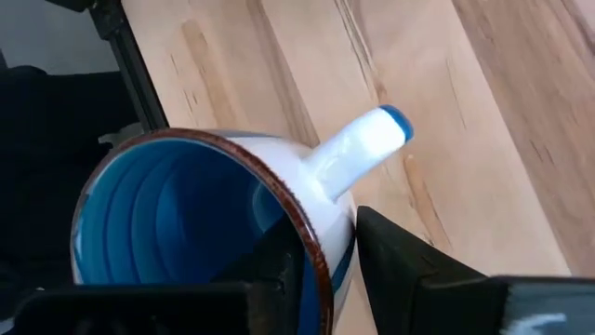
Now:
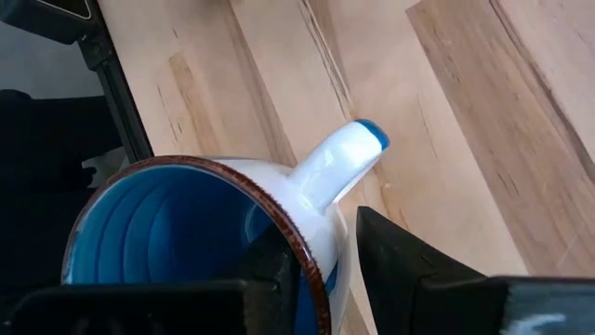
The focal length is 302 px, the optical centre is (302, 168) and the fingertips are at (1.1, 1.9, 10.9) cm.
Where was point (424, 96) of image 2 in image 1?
[453, 60]
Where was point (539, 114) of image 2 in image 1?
[584, 78]
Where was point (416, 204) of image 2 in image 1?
[440, 176]
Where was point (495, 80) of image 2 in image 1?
[534, 40]
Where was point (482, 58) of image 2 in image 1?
[522, 14]
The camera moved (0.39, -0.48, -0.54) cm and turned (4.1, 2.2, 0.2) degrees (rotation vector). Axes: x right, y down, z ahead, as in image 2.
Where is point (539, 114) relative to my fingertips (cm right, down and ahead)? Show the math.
Same point in image 1: (584, 78)
Lens distortion: small
Without the rotation = (584, 78) rotated by (-4.1, -2.2, -0.2) degrees = (558, 103)
Shift in x = 558 - 539 = 19 px
Pixels from centre = 558 - 302 = 256 px
Depth = (focal length · move right - pixels from centre · move ahead) / shift = (302 · 0.39 - 256 · (-0.54)) / 19 = (117.78 - (-138.24)) / 19 = 256.02 / 19 = 13.5 cm
Right of the camera = (x - centre x) · depth / focal length = (539 - 302) · 13.5 / 302 = 10.6 cm
Down from the camera = (y - centre y) · depth / focal length = (114 - 168) · 13.5 / 302 = -2.4 cm
From the fingertips = (right, down, depth) - fingertips = (10.6, -2.4, 13.5) - (1.1, 1.9, 10.9) = (9.5, -4.3, 2.6) cm
Between the fingers? no
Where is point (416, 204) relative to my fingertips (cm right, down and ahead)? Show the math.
Same point in image 1: (440, 176)
Lens distortion: small
Without the rotation = (440, 176) rotated by (-4.1, -2.2, -0.2) degrees = (427, 197)
Shift in x = 427 - 416 = 11 px
Pixels from centre = 427 - 302 = 125 px
Depth = (focal length · move right - pixels from centre · move ahead) / shift = (302 · 0.39 - 125 · (-0.54)) / 11 = (117.78 - (-67.5)) / 11 = 185.28 / 11 = 16.8 cm
Right of the camera = (x - centre x) · depth / focal length = (416 - 302) · 16.8 / 302 = 6.3 cm
Down from the camera = (y - centre y) · depth / focal length = (204 - 168) · 16.8 / 302 = 2.0 cm
From the fingertips = (right, down, depth) - fingertips = (6.3, 2.0, 16.8) - (1.1, 1.9, 10.9) = (5.2, 0.1, 5.9) cm
Between the fingers? no
